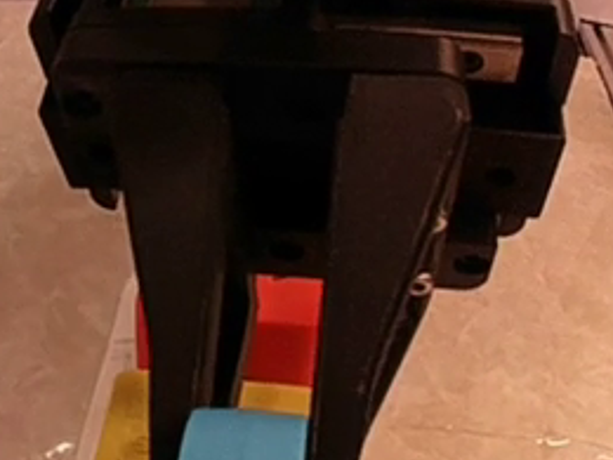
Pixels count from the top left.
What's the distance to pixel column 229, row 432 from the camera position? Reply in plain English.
Pixel column 229, row 432 sits 4.2 in from the camera.
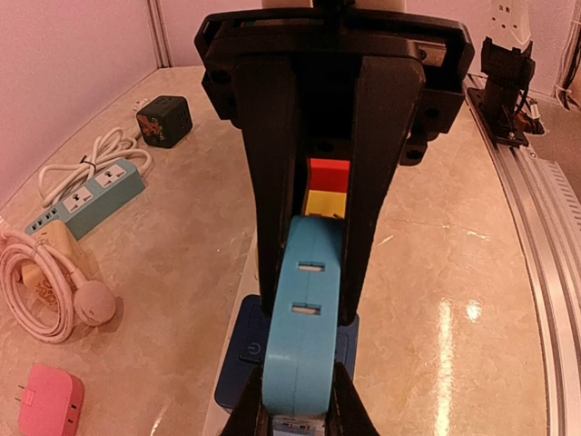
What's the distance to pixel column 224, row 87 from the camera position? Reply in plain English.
Pixel column 224, row 87 sits 4.4 in from the camera.
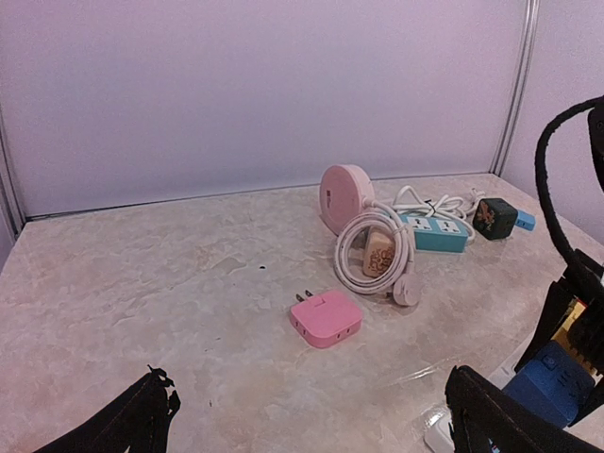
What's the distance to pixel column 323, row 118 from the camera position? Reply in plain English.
Pixel column 323, row 118 sits 23.8 in from the camera.
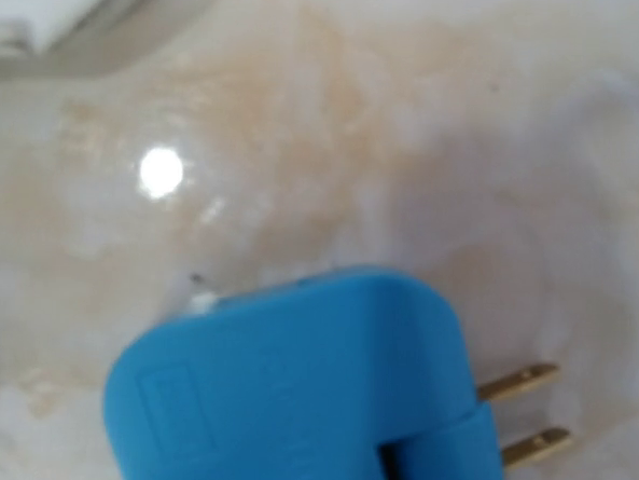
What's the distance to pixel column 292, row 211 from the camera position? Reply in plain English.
Pixel column 292, row 211 sits 3.6 in from the camera.
